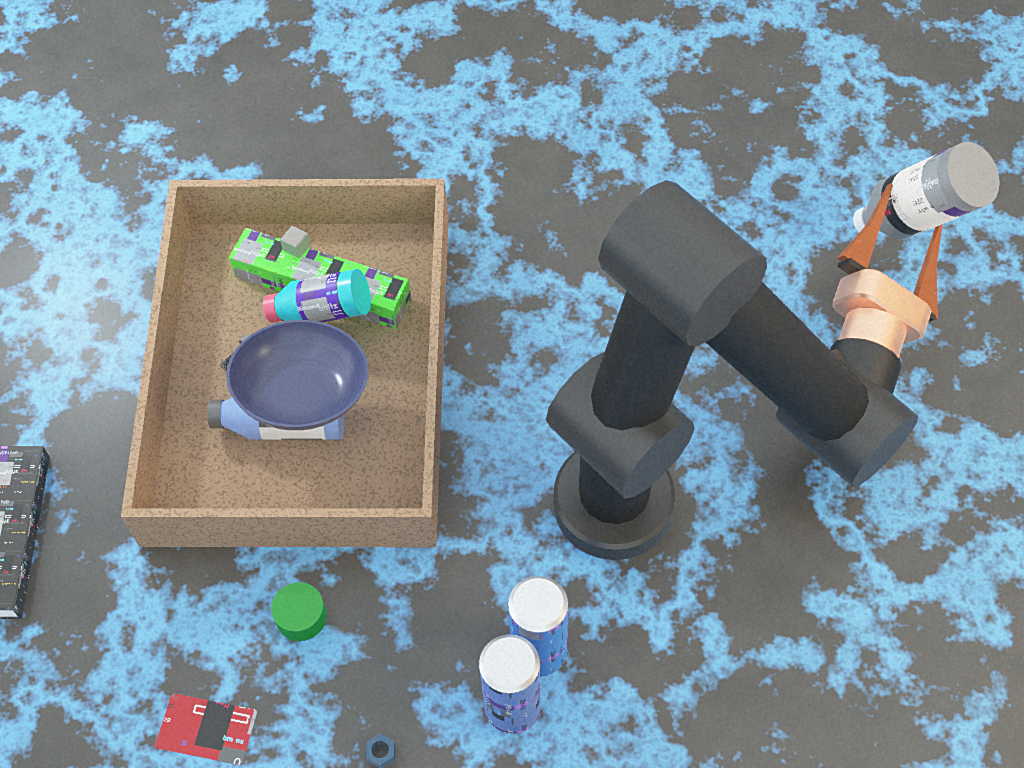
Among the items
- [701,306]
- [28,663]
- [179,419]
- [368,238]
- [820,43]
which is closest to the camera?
[701,306]

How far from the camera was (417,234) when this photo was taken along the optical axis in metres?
1.718

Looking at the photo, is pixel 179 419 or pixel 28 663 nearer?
pixel 28 663

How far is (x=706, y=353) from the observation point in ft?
5.378

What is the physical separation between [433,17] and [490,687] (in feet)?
2.939

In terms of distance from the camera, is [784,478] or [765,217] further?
[765,217]

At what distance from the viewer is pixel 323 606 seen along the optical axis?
148.6 cm

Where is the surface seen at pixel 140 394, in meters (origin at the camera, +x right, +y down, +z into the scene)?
(-0.374, 0.011, 1.546)

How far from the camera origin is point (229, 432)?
5.261 ft

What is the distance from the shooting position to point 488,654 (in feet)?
4.410

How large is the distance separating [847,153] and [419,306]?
0.526m

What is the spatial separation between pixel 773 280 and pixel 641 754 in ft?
1.796

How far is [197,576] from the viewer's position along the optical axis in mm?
1530

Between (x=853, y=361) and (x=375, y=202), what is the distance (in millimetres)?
553

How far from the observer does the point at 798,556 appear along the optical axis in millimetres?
1525

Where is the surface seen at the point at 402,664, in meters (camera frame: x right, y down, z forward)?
(-0.106, 0.271, 1.481)

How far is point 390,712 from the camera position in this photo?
1.459 meters
